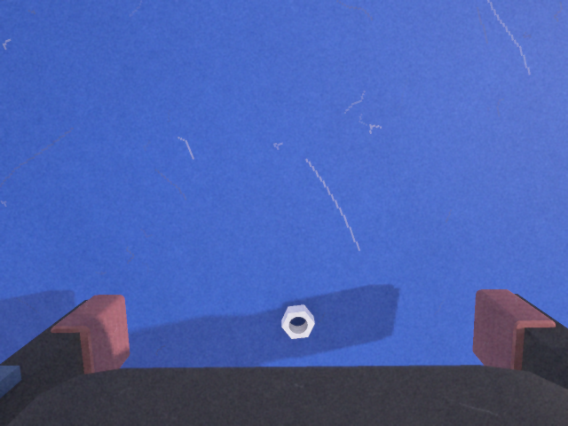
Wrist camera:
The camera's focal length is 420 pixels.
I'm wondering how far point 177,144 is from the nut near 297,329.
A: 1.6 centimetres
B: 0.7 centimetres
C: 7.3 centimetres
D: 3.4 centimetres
C

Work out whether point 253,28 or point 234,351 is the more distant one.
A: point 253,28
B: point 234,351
B

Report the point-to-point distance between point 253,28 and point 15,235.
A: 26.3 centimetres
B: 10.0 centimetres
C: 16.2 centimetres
B

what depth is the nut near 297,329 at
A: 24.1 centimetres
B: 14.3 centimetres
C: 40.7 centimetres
B

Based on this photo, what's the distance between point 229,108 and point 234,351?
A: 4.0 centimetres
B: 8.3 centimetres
B

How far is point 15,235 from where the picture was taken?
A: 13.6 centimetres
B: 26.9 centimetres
A

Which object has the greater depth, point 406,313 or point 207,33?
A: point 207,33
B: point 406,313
B

